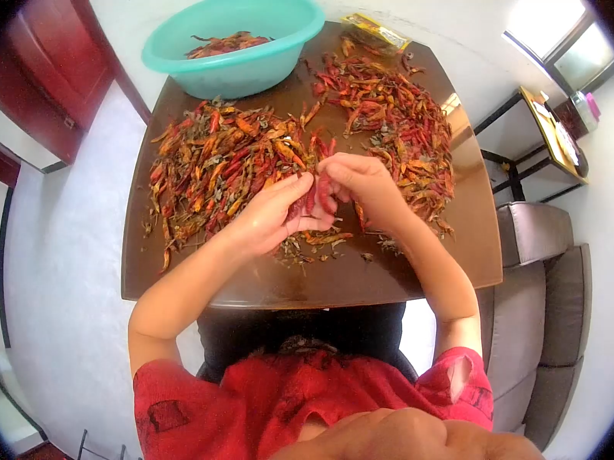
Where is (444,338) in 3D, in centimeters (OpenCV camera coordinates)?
(23.1, 17.9, 31.4)

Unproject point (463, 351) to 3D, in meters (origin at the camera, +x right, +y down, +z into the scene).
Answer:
(0.225, 0.172, 0.248)

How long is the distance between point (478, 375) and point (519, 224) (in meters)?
0.76

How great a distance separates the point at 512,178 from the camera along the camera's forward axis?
4.237 feet

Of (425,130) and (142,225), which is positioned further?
(425,130)

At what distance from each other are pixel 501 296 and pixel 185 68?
3.966 ft

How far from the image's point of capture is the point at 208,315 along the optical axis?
463 millimetres

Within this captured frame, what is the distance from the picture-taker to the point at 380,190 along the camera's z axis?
27.9 cm

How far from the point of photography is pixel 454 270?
0.29 m

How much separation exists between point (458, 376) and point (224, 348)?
0.47 metres

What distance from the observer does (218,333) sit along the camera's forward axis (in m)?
0.47

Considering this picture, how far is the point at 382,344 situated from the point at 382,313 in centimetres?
8.5

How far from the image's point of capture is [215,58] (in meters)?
0.27

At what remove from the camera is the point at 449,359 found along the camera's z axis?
247 millimetres

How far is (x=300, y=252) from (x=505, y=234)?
2.812 ft

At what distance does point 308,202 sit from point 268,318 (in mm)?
293

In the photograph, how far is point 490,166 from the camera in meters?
1.38

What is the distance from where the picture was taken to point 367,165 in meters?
0.28

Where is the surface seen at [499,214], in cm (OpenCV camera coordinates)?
(77.0, -6.5, 70.9)
